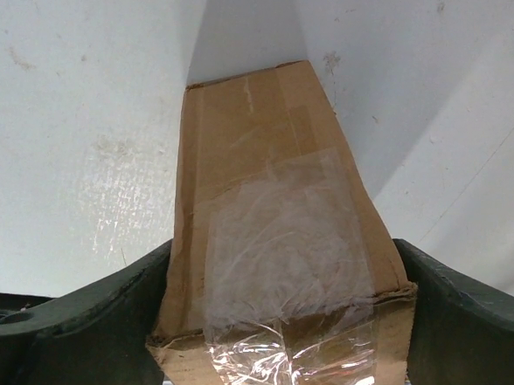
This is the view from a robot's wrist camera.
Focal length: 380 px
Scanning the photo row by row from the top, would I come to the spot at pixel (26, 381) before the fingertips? no
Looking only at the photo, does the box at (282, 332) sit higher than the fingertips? no
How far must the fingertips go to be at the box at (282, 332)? 52 mm
